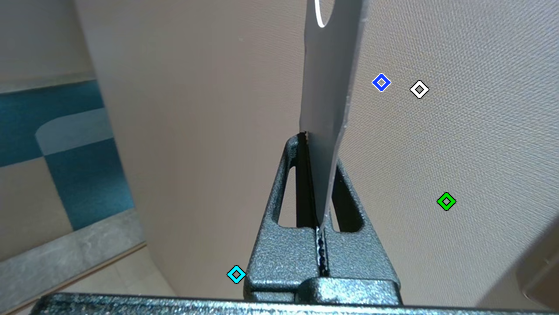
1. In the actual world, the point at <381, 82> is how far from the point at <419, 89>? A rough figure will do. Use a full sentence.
The estimated distance from the point at <419, 89> to the point at <381, 82> is 25 mm.
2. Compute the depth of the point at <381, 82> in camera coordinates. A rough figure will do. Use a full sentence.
Seen from the camera, the point at <381, 82> lies at a depth of 183 mm.
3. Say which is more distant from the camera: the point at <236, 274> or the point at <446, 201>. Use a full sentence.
Given the point at <236, 274> and the point at <446, 201>, the farther one from the lens is the point at <236, 274>.
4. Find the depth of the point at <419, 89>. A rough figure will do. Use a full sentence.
Looking through the camera, the point at <419, 89> is about 168 mm away.
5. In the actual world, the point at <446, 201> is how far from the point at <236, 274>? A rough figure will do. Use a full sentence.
From the point at <446, 201> to the point at <236, 274> it is 410 mm.
